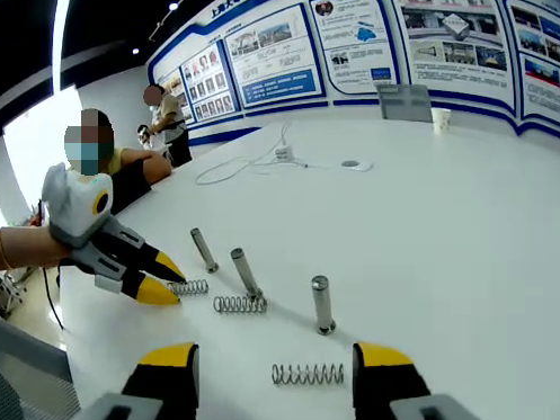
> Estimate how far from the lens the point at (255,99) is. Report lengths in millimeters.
Around 2720 millimeters
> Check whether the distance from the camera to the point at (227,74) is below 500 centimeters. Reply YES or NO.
YES
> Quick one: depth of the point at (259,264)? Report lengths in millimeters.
Around 267 millimeters
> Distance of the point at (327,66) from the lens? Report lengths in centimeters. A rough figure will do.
Around 196 centimeters
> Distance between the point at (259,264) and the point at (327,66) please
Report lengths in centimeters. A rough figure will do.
Around 229 centimeters
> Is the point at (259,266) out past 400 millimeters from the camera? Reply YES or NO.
NO
